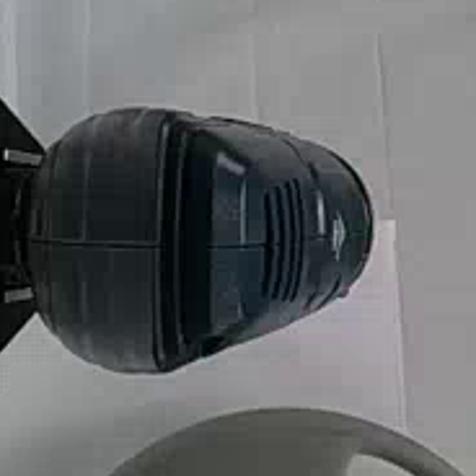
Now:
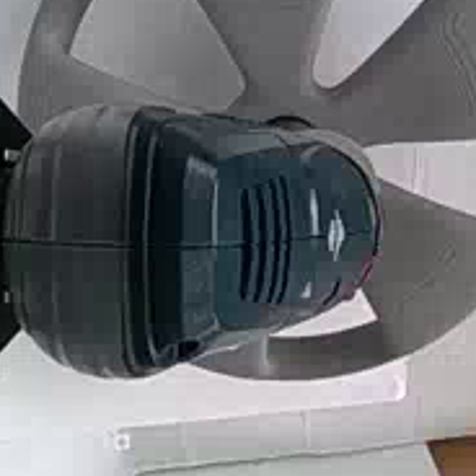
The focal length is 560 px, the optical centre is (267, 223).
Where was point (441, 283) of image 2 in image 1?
out of view
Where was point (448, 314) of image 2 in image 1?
out of view
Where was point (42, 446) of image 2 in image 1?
out of view
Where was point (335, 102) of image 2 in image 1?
out of view
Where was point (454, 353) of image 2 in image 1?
out of view
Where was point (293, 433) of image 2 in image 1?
out of view
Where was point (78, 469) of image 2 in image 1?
out of view
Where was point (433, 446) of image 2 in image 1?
out of view
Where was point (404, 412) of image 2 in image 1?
out of view
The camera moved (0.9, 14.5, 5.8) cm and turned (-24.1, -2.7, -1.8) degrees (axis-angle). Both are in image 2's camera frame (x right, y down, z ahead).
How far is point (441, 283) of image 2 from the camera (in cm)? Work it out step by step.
Match in image 1: out of view, so can't triangulate
Depth ≈ 31.1 cm
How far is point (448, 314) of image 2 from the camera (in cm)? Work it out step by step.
Match in image 1: out of view, so can't triangulate
Depth ≈ 31.9 cm
